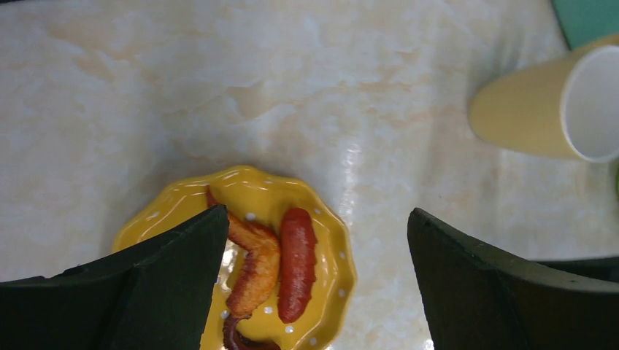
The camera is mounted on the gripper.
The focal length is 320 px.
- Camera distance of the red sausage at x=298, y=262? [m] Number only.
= 0.245
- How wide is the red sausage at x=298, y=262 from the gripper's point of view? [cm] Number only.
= 2.8
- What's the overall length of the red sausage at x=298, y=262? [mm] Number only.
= 91
